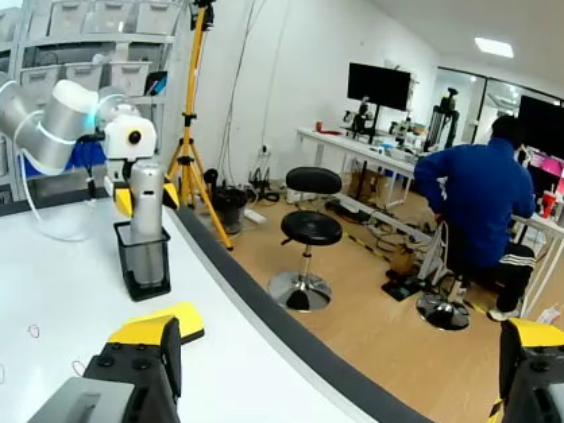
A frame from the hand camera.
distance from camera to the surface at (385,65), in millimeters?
3774 millimeters
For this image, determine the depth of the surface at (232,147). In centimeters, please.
290.1 centimeters
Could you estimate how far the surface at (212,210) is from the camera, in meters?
1.883 meters
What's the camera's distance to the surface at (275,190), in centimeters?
305.0 centimeters
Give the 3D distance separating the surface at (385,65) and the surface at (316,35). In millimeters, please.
1500 millimeters
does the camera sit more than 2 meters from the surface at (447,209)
No
